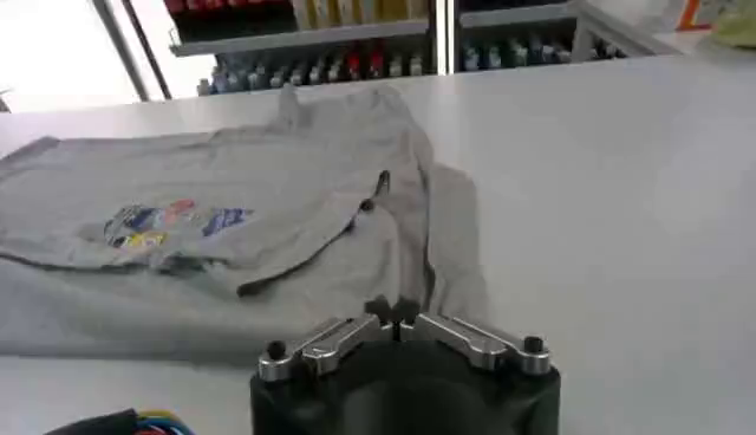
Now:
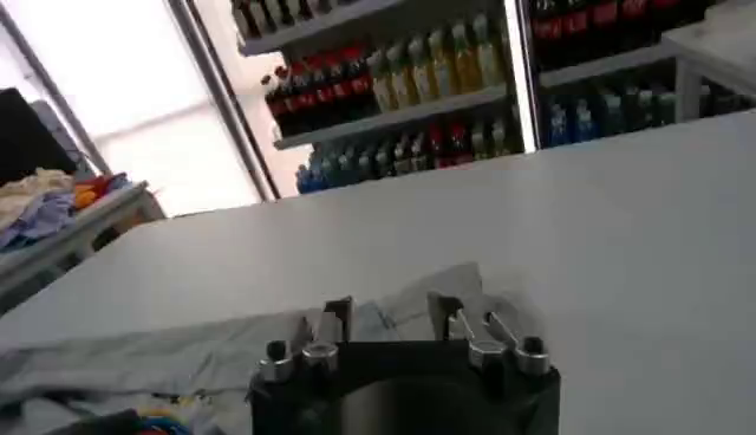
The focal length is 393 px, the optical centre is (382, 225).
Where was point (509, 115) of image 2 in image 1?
[428, 53]
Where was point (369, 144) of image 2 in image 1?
[282, 65]
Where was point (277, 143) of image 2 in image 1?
[174, 48]
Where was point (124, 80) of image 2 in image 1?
out of view
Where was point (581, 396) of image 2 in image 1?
[500, 258]
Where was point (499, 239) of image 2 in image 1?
[428, 143]
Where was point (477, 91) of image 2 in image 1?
[401, 20]
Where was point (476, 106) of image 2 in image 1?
[398, 37]
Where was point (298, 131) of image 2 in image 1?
[201, 37]
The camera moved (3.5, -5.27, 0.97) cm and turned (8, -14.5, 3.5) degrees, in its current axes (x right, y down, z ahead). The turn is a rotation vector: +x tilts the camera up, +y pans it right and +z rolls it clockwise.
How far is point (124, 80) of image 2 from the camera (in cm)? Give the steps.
In image 1: out of view, so can't triangulate
Depth by eye ≈ 236.8 cm
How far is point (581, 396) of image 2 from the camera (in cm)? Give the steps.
In image 1: (500, 258)
Lens distortion: small
With the camera's turn undone = (500, 258) rotated by (-8, 14.5, -3.5) degrees = (628, 310)
Disparity in y = 310 - 396 = -86 px
Pixels from centre = 310 - 225 = 85 px
Depth = (focal length * move down - pixels from centre * move ahead) / disparity = (393 * (-5.27) - 85 * 0.97) / (-86) = (-2071.11 - 82.45) / (-86) = -2153.56 / (-86) = 25.0 cm
